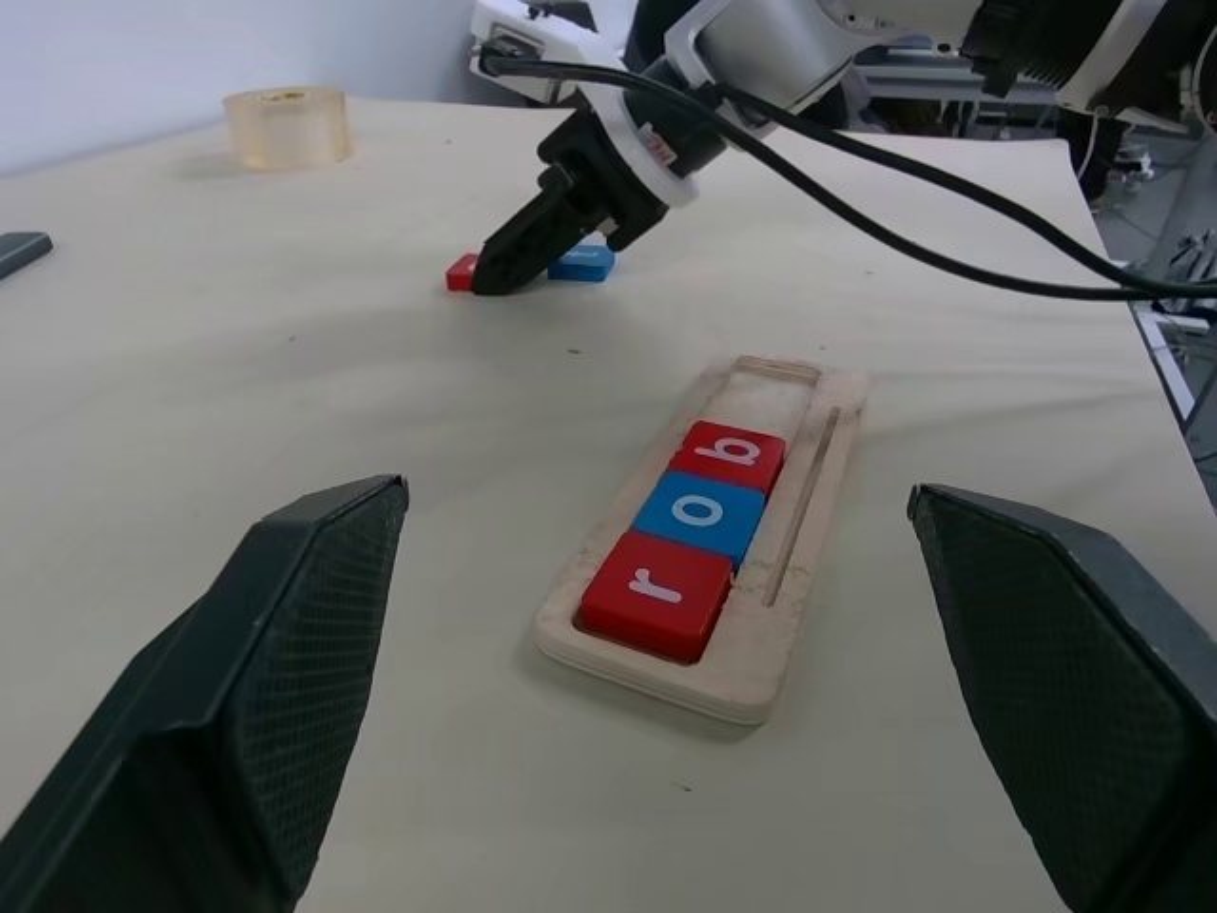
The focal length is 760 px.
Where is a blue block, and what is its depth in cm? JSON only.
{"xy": [708, 514], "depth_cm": 20.3}
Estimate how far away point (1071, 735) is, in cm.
6.9
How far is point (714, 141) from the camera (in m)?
0.297
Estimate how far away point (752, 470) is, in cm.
22.2
